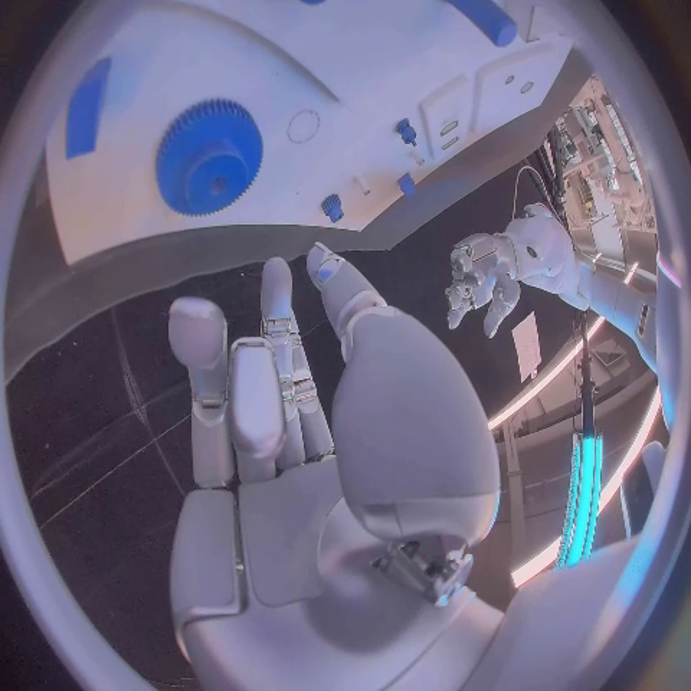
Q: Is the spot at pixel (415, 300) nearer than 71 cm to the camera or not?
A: No
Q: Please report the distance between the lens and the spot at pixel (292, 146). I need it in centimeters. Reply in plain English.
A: 10.6 cm.
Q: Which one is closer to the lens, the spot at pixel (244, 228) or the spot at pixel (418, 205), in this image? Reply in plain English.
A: It looks like the spot at pixel (244, 228) is nearer.
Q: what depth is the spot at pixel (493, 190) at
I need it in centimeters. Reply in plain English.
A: That's 47.7 cm.
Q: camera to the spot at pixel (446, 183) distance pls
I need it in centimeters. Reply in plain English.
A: 33.0 cm or so.
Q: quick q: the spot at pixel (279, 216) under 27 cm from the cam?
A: Yes
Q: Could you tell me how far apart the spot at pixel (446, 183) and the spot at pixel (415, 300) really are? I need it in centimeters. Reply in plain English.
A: 61.6 cm
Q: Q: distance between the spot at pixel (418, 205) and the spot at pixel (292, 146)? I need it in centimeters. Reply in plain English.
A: My estimate is 37.8 cm.
